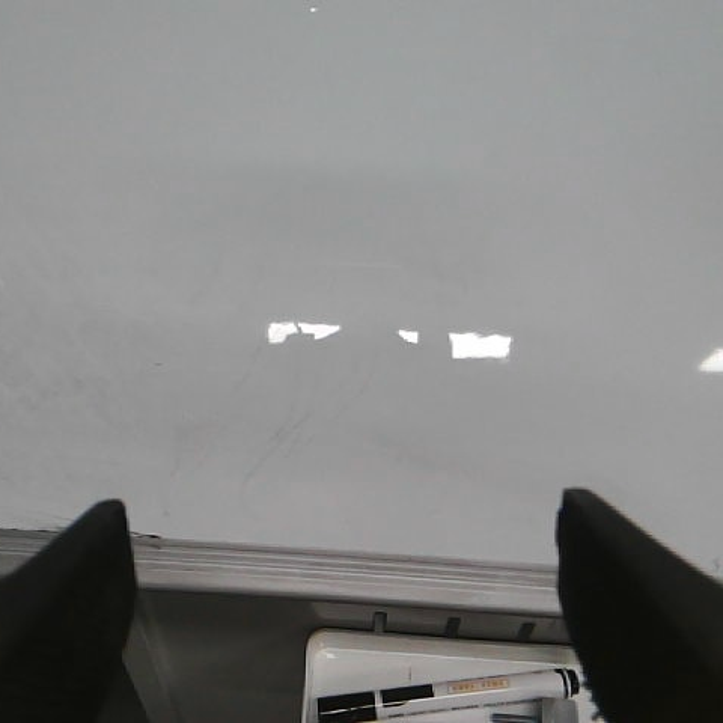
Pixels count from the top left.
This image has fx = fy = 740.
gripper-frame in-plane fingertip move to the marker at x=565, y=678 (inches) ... right by 4.8 / down by 9.5
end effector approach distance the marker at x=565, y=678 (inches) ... 8.5
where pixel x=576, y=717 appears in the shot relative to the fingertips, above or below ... below
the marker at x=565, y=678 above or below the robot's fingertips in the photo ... below
